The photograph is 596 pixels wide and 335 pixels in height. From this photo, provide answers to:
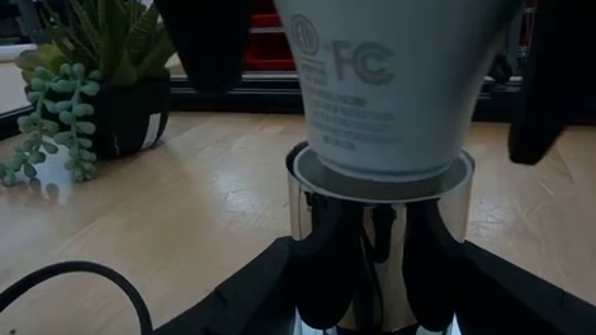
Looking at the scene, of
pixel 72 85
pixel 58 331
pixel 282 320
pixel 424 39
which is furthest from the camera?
pixel 72 85

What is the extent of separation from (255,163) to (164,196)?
0.07 m

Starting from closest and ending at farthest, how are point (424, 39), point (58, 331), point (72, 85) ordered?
point (424, 39) < point (58, 331) < point (72, 85)

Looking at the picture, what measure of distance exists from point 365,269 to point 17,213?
0.831 feet

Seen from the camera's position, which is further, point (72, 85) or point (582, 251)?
point (72, 85)

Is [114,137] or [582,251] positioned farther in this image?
[114,137]

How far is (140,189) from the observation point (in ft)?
0.90

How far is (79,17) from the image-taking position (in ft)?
0.94

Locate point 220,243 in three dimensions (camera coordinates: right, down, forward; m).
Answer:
(-0.038, 0.037, 0.206)

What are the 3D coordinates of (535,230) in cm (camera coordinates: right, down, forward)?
(11.5, 3.0, 18.7)

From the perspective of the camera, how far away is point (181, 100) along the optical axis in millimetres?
440

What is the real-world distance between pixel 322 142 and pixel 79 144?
257 millimetres

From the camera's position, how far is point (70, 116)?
0.923ft

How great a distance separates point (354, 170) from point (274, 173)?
0.20 m

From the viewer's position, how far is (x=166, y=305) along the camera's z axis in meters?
0.17

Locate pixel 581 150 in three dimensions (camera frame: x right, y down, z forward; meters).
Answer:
(0.198, -0.012, 0.269)

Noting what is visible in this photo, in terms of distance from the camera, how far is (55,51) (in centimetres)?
30.9

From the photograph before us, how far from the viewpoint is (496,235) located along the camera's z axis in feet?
0.61

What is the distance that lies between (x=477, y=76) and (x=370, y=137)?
0.02m

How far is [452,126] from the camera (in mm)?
72

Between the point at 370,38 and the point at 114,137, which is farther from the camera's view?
the point at 114,137

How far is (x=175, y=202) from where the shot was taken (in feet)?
0.83

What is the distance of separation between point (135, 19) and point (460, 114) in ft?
0.91
